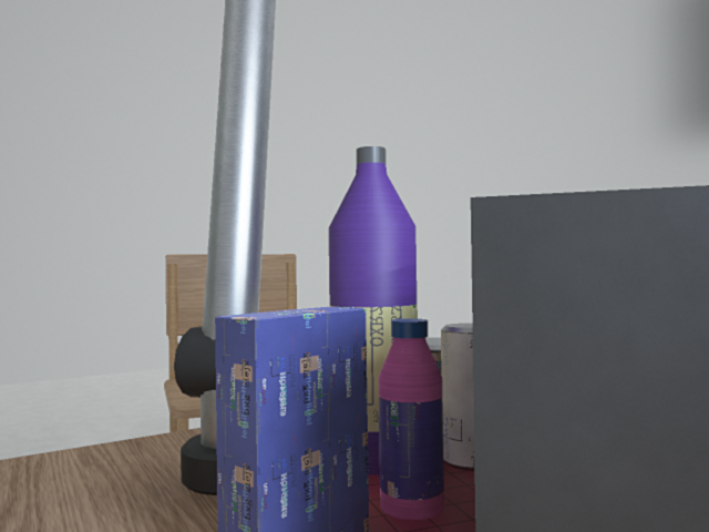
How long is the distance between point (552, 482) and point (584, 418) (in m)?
0.030

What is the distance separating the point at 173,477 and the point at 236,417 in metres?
0.241

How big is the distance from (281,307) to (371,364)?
54.48 inches

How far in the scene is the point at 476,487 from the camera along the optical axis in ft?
0.777

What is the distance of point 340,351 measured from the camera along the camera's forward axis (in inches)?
14.70

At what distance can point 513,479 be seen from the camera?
23.3 cm

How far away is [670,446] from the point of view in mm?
216

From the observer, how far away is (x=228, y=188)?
51.4 centimetres

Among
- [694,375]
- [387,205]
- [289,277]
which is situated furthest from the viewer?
[289,277]

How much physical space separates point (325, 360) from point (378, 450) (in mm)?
194

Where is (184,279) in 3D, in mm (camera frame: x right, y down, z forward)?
(-537, 44, 1763)

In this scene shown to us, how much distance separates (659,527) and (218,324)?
244 millimetres

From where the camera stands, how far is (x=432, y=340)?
2.035ft

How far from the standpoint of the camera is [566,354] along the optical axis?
227mm

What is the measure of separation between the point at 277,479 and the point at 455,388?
0.243 meters

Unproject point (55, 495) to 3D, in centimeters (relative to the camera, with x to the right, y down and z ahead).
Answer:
(-25.6, 19.7, 48.0)

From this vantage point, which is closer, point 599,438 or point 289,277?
point 599,438

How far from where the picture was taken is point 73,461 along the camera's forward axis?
0.567 m

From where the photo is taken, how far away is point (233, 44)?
0.535m

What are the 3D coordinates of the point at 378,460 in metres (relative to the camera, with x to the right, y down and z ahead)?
(0.022, 0.180, 0.517)

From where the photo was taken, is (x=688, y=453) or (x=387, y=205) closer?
(x=688, y=453)

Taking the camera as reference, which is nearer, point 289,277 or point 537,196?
point 537,196

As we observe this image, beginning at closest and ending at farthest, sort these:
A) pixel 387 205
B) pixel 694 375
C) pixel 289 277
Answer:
pixel 694 375, pixel 387 205, pixel 289 277
